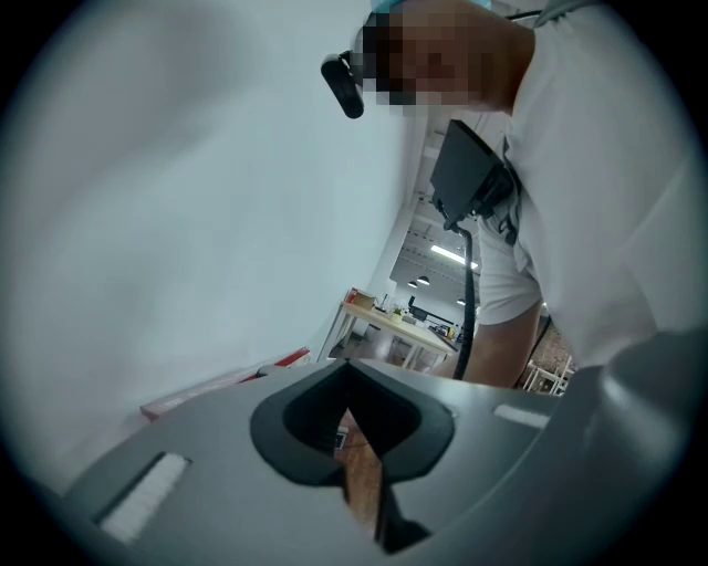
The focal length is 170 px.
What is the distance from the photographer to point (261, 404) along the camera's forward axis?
5.4 cm
